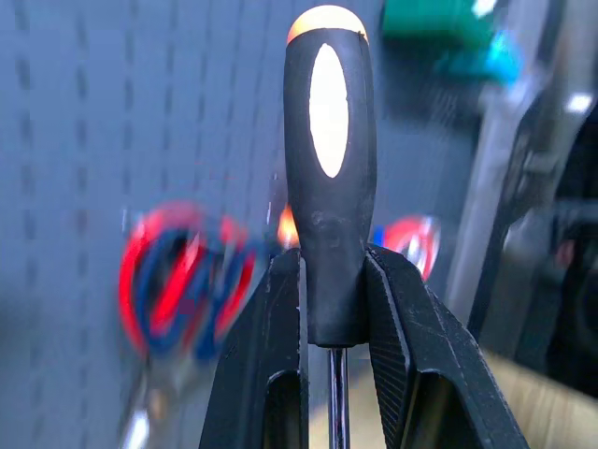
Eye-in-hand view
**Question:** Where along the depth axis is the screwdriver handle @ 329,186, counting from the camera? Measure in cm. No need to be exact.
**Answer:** Estimated at 9 cm.

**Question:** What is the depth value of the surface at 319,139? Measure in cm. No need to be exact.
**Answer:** That's 9 cm.

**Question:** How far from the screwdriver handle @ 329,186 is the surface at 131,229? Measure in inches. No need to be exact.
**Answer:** About 8 in, straight-line.

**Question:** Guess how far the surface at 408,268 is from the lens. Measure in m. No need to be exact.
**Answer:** About 0.09 m from the camera.

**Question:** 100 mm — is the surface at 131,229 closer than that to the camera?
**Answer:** No

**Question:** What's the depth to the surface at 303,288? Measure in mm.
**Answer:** The camera is 82 mm from the surface at 303,288.

